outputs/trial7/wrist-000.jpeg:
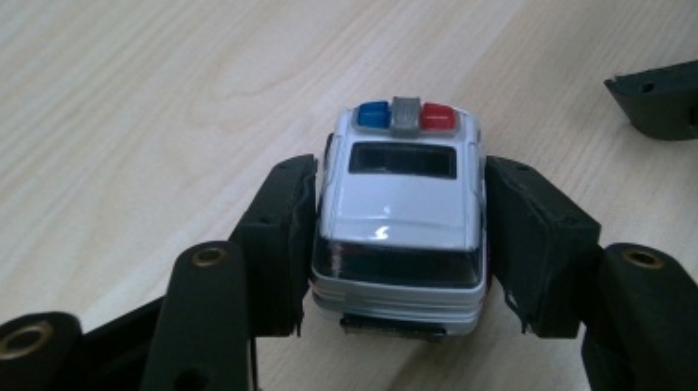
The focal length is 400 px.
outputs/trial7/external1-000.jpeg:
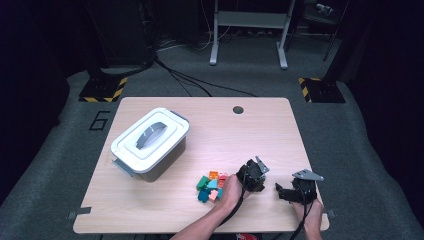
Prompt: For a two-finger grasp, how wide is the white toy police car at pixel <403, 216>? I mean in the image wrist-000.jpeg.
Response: 3.1 cm

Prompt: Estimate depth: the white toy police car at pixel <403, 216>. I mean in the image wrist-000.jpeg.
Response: 7.3 cm

